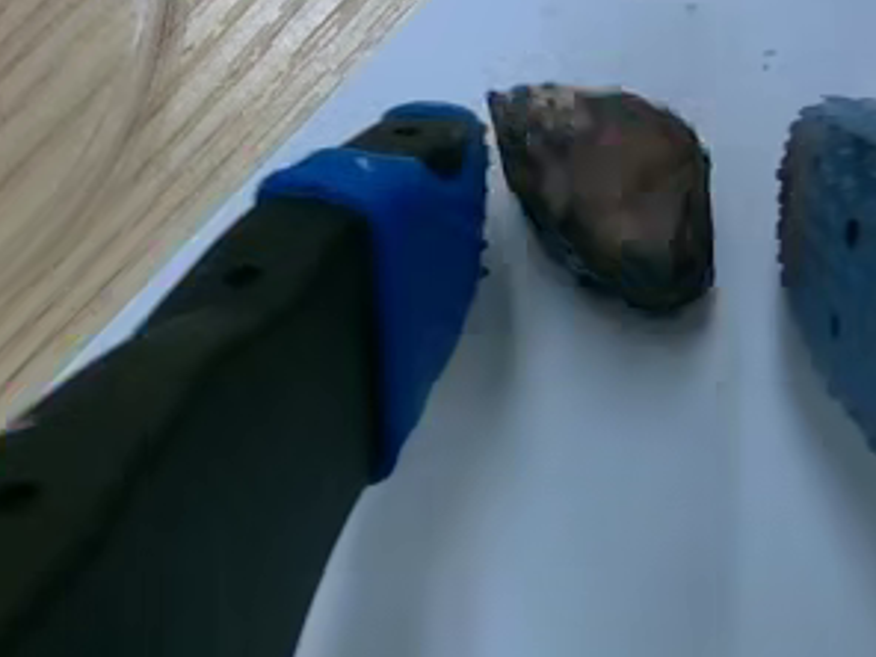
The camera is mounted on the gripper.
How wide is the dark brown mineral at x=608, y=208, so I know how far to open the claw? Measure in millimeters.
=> 21 millimeters
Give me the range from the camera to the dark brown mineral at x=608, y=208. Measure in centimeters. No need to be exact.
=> 12 centimeters
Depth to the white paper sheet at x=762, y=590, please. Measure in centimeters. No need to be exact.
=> 12 centimeters
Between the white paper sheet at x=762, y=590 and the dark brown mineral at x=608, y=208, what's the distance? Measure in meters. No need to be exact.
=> 0.04 meters
